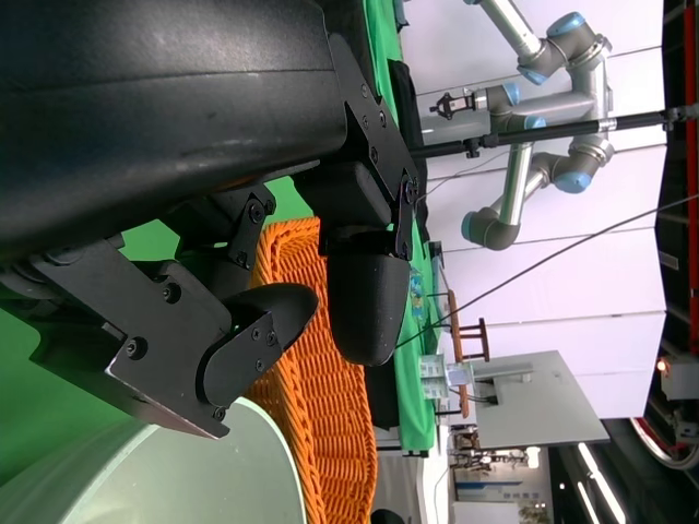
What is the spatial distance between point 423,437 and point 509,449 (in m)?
0.390

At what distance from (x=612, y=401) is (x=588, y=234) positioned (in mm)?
823

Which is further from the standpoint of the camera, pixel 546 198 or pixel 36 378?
pixel 546 198

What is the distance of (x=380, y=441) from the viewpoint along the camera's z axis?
1.000m

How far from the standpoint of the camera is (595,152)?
1.439 metres

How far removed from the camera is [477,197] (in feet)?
5.932

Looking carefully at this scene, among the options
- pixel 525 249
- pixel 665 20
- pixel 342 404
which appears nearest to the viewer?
pixel 342 404

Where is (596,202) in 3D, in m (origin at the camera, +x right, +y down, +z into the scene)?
(0.980, -0.248, 1.730)

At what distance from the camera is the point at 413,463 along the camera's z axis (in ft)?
3.305

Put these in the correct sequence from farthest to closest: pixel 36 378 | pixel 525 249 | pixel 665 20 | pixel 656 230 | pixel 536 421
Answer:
pixel 656 230 > pixel 665 20 > pixel 525 249 > pixel 536 421 > pixel 36 378

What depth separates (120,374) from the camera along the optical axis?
0.076m

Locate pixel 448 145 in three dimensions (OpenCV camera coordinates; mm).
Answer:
(173, -222, 806)

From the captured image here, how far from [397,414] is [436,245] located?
891 mm

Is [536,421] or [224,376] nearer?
[224,376]

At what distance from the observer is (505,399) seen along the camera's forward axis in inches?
53.38

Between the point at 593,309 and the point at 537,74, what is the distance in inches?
39.18

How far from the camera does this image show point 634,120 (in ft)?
2.511

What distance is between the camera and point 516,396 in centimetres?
135.3

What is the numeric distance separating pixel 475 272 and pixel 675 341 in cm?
265.4

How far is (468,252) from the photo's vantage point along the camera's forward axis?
1.919 meters

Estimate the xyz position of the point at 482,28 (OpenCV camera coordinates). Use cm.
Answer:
(46.3, -86.5, 156.3)

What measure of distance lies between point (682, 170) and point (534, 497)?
3526mm

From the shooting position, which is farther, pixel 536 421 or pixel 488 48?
pixel 488 48
